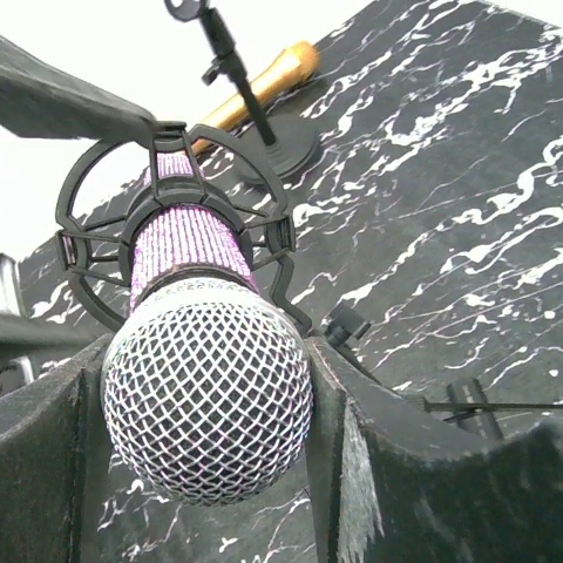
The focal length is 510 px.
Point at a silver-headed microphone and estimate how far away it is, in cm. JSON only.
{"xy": [207, 393], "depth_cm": 9.8}
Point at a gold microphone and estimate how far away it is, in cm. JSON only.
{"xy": [297, 61], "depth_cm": 64.7}
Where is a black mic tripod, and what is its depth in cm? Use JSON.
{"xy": [283, 137], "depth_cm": 61.0}
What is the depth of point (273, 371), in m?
0.10
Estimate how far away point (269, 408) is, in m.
0.10
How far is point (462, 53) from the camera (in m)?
0.59
